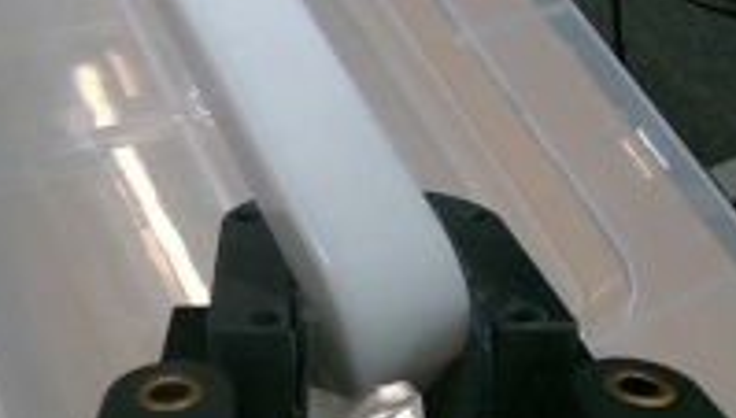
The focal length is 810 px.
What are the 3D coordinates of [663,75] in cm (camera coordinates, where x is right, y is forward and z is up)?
(53.6, 152.8, 24.4)

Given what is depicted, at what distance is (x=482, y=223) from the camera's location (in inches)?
4.17

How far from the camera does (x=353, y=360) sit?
3.36 inches

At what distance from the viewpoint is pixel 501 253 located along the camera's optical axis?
9.5 centimetres

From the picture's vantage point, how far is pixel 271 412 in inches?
3.06

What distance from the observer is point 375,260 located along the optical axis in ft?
0.287

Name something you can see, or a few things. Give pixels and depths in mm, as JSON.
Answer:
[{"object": "white handle", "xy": [282, 75], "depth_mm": 97}]

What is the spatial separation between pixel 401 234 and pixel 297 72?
2.4cm

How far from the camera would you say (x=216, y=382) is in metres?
0.072

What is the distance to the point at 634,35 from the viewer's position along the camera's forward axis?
61.33 inches

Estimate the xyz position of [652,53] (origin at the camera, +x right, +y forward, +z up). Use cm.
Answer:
(52.4, 155.1, 29.0)

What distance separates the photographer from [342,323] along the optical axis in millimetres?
85
